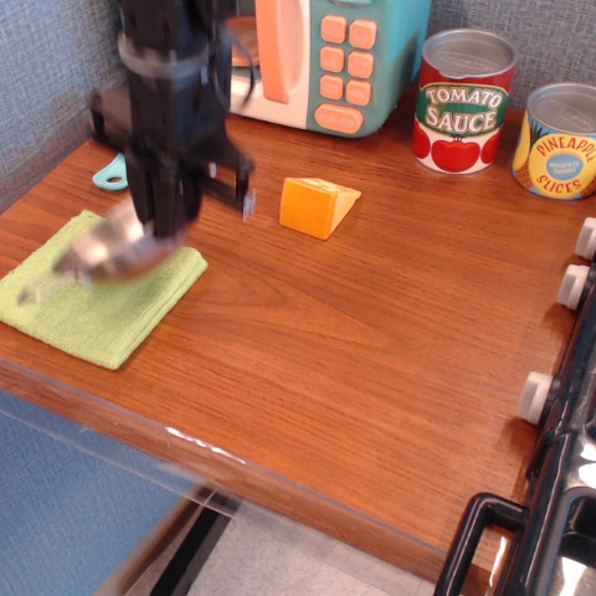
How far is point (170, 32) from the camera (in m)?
0.32
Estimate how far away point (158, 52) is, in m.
0.33
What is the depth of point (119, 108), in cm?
37.7
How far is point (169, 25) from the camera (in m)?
0.32
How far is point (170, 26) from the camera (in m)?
0.32
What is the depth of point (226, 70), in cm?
36.7
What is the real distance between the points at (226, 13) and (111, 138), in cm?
9.8
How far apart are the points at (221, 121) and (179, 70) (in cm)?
5.3
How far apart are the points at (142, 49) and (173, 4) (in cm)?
3.0
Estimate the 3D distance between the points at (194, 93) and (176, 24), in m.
0.04
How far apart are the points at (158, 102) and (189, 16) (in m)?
0.04
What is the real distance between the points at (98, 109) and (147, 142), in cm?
4.4
